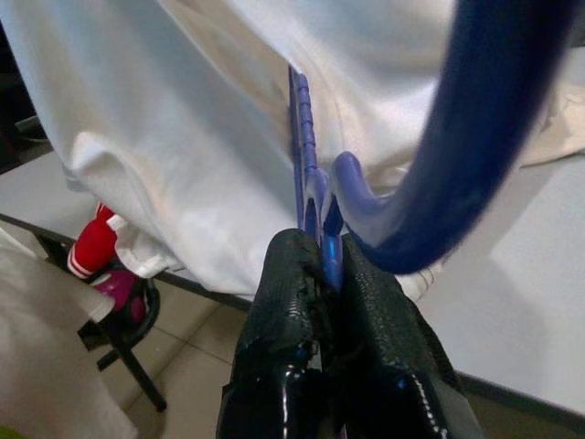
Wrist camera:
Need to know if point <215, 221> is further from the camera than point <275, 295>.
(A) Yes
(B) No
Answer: (A)
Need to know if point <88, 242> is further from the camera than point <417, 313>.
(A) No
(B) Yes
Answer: (B)
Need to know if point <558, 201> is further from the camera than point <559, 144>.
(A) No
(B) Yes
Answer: (A)
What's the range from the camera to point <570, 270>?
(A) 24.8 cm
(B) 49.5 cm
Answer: (A)
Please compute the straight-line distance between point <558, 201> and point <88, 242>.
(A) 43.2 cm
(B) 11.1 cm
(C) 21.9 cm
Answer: (A)
